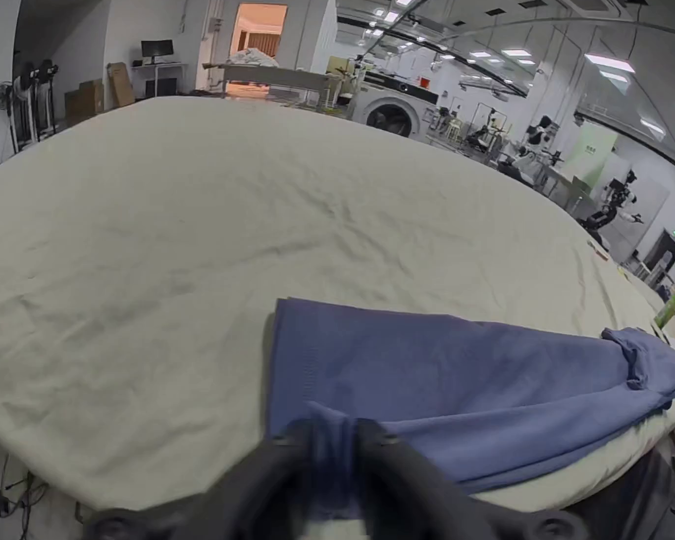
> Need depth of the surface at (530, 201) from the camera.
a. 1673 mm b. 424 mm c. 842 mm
c
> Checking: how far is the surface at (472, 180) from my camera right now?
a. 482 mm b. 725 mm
b
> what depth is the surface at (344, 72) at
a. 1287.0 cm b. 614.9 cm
b
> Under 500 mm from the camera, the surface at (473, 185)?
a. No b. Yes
a
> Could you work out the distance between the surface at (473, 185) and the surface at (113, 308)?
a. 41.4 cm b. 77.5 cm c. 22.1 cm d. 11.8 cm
b
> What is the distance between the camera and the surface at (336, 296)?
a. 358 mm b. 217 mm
b
